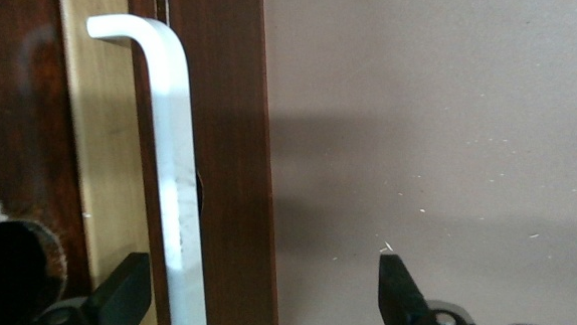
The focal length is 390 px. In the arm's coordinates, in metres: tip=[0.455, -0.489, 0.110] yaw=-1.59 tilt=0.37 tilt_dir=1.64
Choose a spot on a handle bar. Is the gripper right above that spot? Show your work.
Handle bar: pixel (177, 184)
Going straight down, the gripper lands at: (335, 195)
Gap right in the picture ≈ -0.014 m
Gap up in the picture ≈ 0.047 m
Picture right, in the arm's axes = (cos(yaw), sin(yaw)) = (cos(-1.59), sin(-1.59)) = (-0.019, -1.000)
Picture up, in the arm's axes = (-sin(yaw), cos(yaw)) = (1.000, -0.019)
Move = gap right × picture right + gap up × picture up = -0.014 × (-0.019, -1.000) + 0.047 × (1.000, -0.019) = (0.047, 0.013) m
Target = tip + move = (0.455, -0.489) + (0.047, 0.013) = (0.502, -0.476) m
Length of the move = √(0.047² + 0.013²) = 0.049 m
Lined up (within 0.02 m)? 0.049 ≥ 0.02, so no
